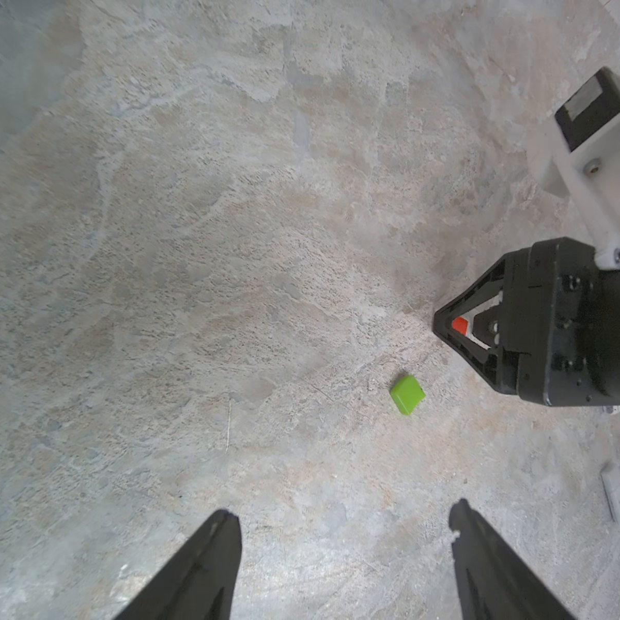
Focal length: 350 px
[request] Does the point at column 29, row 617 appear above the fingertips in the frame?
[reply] No.
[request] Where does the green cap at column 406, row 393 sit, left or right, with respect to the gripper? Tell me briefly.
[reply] Going by the photo, right.
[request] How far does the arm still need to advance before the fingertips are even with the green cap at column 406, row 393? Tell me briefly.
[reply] Roughly 0.109 meters ahead of the tips.
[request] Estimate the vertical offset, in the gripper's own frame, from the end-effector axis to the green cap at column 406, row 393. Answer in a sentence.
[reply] Shift 0.043 meters down.
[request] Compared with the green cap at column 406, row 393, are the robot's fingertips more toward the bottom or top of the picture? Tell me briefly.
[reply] The robot's fingertips are nearer the bottom of the picture than the green cap at column 406, row 393.
